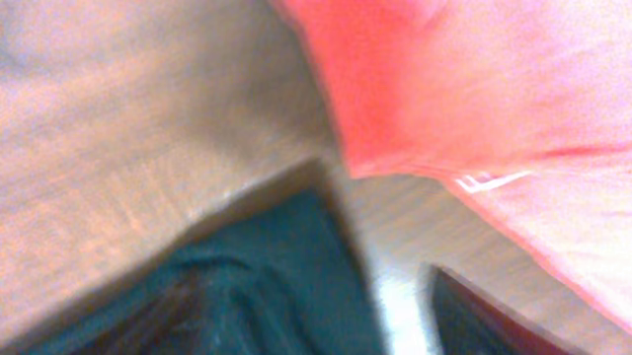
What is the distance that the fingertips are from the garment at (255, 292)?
7.6 cm.

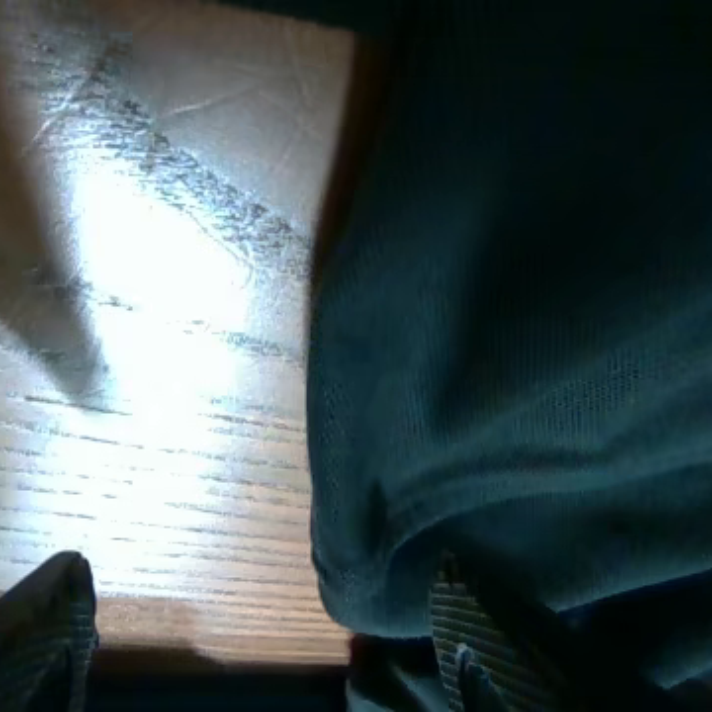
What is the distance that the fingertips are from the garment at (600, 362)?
6.1 cm.

